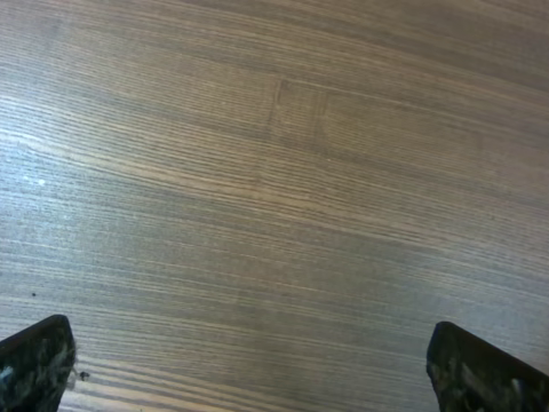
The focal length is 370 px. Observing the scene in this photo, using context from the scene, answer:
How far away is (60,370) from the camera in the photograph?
86 mm

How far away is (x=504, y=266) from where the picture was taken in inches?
11.63

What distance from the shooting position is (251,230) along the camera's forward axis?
0.262m

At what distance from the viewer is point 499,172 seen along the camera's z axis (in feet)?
1.000

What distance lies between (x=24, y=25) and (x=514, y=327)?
42.3 cm

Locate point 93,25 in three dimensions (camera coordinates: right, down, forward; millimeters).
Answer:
(-131, -130, 259)

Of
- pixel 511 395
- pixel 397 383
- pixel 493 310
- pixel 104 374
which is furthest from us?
pixel 493 310

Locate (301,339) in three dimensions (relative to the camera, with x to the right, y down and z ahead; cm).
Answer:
(1.8, 9.3, 25.9)

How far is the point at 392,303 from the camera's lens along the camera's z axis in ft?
0.900

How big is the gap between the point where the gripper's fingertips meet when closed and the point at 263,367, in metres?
0.174

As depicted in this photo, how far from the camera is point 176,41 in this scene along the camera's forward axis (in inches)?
10.60

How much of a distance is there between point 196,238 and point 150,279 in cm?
4.1

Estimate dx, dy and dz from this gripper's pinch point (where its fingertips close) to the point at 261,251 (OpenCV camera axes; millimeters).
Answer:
(-4, -2, 166)

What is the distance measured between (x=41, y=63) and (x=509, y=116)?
1.191 ft

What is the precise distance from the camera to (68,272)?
9.28 inches

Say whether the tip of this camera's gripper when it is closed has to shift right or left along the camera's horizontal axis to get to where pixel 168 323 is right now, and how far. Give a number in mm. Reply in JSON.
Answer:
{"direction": "left", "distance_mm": 65}

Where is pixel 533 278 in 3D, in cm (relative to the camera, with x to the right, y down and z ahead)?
(20.3, 5.7, 29.9)

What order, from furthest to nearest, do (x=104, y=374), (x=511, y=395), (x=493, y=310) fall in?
1. (x=493, y=310)
2. (x=104, y=374)
3. (x=511, y=395)

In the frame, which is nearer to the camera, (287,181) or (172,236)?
(172,236)

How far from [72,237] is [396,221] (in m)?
0.230

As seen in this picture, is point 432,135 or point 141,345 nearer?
point 141,345

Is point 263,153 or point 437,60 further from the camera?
point 437,60

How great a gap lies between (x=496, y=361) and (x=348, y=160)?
21.8 centimetres

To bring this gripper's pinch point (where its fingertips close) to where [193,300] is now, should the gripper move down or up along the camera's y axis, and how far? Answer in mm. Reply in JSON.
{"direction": "down", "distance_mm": 30}

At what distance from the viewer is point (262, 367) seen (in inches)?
9.90

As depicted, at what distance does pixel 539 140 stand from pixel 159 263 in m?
0.319

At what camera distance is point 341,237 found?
0.897 feet
